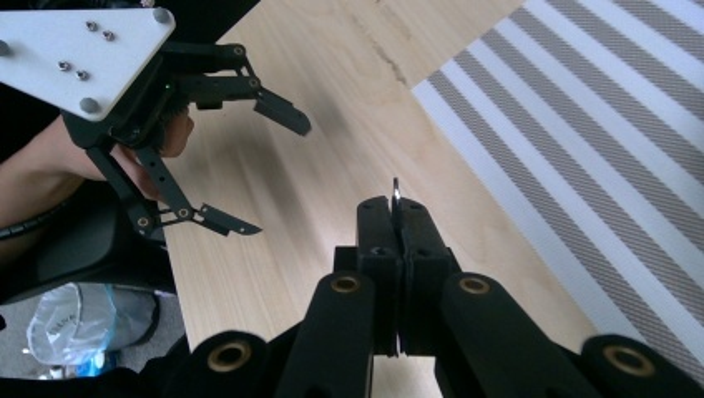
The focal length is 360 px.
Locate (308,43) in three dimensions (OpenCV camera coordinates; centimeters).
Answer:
(-4.0, -14.3, 33.1)

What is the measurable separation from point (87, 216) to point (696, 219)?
0.467m

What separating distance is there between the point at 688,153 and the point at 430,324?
0.196 meters

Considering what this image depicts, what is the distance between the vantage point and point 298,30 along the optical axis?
34.2 cm

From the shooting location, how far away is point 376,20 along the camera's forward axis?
0.302 m

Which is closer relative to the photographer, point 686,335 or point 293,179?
point 686,335

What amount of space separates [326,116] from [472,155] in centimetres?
12.4

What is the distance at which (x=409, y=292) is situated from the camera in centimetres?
7.8

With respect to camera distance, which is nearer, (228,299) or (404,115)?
(404,115)

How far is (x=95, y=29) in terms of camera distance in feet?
0.555

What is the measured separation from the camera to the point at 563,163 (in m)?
0.210

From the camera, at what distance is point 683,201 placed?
7.11 inches

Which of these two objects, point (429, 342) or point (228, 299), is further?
point (228, 299)

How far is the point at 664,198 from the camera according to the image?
0.184 m

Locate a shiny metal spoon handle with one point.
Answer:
[396, 189]

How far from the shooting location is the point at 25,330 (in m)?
1.214

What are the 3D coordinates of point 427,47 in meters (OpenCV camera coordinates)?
(0.058, -0.115, 0.273)

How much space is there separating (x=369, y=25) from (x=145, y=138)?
7.80 inches
